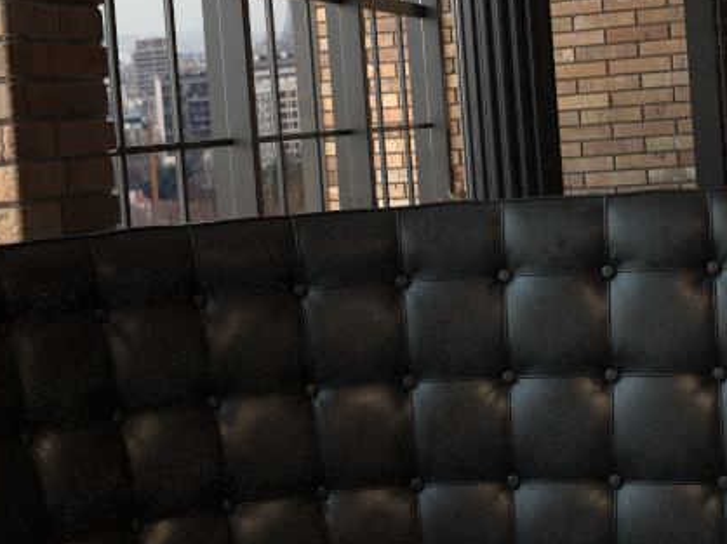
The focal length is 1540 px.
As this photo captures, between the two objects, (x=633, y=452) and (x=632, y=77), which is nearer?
(x=633, y=452)

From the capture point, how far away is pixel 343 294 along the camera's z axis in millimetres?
2694

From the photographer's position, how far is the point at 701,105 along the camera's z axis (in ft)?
22.6

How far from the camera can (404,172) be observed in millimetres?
6823

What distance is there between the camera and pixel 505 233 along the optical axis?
2.69 m

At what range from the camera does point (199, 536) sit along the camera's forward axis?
8.40 feet

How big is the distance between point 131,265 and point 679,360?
3.02 feet

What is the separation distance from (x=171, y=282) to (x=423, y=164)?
15.1 feet

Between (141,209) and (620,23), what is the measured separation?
3.33 m

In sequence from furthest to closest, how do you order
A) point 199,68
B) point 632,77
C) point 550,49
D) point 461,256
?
point 632,77, point 199,68, point 550,49, point 461,256

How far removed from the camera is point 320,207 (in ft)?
18.8

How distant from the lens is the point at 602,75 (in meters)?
7.02

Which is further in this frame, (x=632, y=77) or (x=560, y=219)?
(x=632, y=77)

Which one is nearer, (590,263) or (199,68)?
(590,263)

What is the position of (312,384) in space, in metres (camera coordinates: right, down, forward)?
(-0.09, 0.19, 2.68)

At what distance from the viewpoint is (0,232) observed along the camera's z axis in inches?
130

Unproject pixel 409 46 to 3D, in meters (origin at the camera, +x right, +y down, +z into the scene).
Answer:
(0.21, -1.03, 7.00)

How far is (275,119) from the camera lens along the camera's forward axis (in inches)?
210

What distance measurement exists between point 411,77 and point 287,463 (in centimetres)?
454

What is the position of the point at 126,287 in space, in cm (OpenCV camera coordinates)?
(-40, 3, 256)

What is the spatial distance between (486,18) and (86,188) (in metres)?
1.07

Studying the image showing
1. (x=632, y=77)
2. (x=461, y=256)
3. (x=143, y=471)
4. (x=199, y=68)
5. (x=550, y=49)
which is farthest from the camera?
(x=632, y=77)

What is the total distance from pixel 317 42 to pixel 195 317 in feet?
10.8
